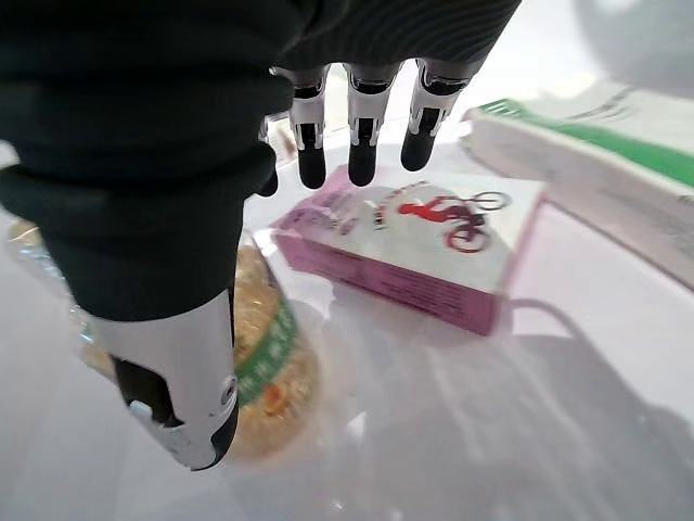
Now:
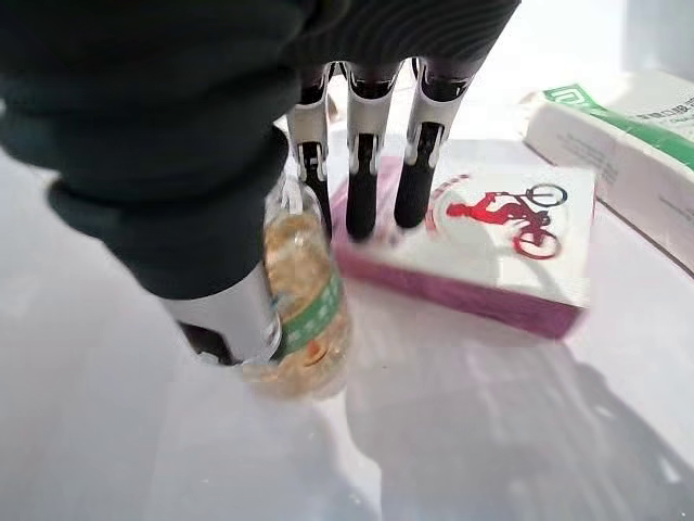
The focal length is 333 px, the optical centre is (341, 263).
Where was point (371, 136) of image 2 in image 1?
moved
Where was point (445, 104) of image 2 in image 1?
moved
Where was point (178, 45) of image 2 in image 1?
on the gripper
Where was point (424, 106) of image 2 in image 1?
moved
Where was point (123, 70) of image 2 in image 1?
on the gripper
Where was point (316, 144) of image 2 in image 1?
moved
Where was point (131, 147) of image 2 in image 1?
on the gripper
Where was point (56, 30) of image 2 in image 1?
on the gripper
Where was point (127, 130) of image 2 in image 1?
on the gripper
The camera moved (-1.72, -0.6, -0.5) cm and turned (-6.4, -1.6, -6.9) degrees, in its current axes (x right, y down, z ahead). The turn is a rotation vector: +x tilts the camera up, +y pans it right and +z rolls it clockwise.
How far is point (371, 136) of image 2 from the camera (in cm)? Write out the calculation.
Match in image 1: it moved, so can't triangulate
Depth ≈ 13.5 cm
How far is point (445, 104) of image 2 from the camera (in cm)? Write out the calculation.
Match in image 1: it moved, so can't triangulate
Depth ≈ 11.8 cm
